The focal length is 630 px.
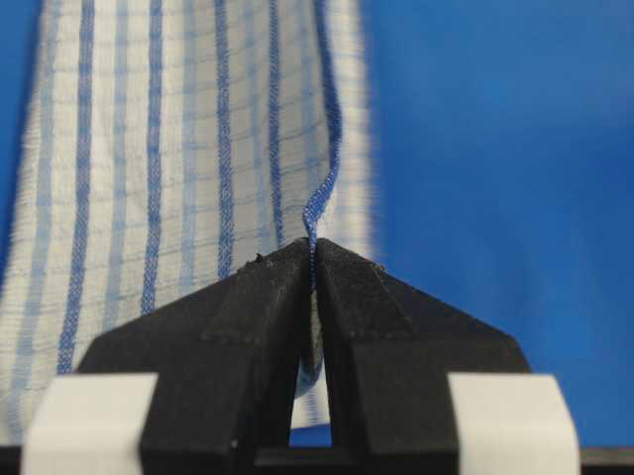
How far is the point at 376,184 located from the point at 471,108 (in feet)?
0.219

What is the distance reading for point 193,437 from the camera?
0.223 ft

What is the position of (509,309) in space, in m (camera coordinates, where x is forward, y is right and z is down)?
(0.263, 0.085, 0.032)

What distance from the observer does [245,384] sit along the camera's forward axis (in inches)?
3.05

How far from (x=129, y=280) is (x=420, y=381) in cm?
17.3

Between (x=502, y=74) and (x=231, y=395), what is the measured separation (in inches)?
10.85

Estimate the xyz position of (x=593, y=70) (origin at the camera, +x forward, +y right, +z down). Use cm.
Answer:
(32.4, 14.9, -8.4)

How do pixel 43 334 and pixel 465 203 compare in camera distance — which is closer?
pixel 43 334

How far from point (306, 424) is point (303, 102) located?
131 millimetres

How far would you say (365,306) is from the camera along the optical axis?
10.1 cm

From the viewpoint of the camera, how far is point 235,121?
264 millimetres

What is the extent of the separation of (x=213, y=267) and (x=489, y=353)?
16.9 centimetres

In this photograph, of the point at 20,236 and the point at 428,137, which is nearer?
the point at 20,236

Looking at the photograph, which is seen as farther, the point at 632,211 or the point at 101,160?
the point at 632,211

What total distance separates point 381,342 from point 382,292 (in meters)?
0.025

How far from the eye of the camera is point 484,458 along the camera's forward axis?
2.64 inches

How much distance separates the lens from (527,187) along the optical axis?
11.34 inches

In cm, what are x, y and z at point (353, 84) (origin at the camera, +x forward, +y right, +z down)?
(28.0, 2.1, -6.6)

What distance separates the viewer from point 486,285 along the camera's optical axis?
0.265m

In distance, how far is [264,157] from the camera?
0.850 ft

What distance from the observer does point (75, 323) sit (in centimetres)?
22.1
